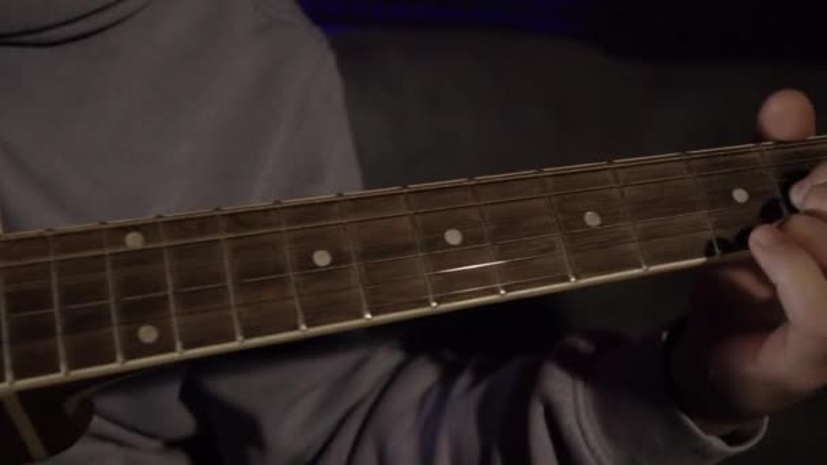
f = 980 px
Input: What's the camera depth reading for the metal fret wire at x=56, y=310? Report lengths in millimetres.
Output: 336 mm.
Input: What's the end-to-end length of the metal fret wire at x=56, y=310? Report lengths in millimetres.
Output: 46 mm.
